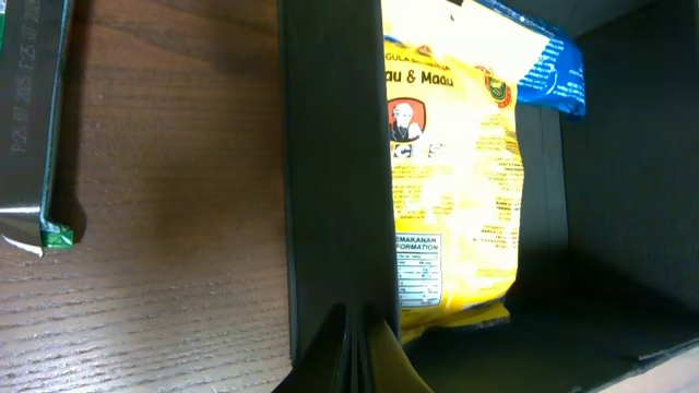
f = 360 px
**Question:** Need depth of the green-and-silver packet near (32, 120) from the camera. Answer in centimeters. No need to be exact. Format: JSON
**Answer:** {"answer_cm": 11}

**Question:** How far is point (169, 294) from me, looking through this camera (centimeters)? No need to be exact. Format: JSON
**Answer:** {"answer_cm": 14}

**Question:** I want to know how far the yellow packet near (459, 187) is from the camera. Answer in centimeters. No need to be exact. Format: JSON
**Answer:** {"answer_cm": 16}

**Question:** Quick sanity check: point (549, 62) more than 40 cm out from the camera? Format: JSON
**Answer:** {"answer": false}

